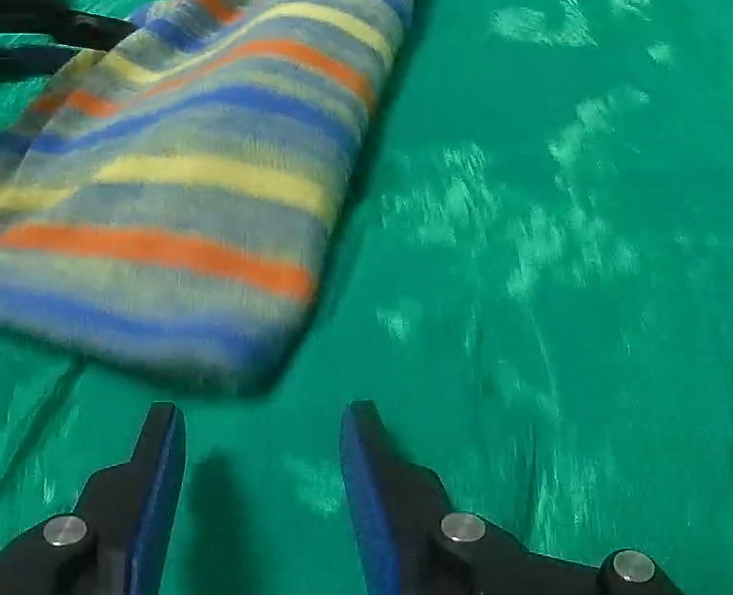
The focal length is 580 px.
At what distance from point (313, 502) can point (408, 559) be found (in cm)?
4.9

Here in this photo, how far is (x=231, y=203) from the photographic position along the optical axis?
0.530 ft

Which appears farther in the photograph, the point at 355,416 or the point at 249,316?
the point at 249,316

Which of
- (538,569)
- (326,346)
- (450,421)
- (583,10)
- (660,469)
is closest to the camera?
(538,569)

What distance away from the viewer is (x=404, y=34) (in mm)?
221

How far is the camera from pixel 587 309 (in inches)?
5.32

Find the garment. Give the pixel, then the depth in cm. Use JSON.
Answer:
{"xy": [175, 171], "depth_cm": 16.8}

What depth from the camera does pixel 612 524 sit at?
0.342ft

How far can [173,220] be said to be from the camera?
0.531 feet

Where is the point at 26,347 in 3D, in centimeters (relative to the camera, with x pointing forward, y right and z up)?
(18.2, -12.1, -1.9)

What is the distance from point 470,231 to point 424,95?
2.83 inches

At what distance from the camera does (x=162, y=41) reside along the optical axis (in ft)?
0.815

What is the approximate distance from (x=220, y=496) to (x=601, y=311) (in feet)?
0.333

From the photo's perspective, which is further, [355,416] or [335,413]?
[335,413]

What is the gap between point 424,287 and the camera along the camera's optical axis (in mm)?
153

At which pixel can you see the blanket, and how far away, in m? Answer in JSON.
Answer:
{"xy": [625, 188], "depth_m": 0.153}

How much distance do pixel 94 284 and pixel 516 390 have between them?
0.408ft

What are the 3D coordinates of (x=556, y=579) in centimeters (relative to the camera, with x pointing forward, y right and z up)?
(7.9, 3.1, -4.3)

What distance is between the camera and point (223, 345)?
0.143 meters
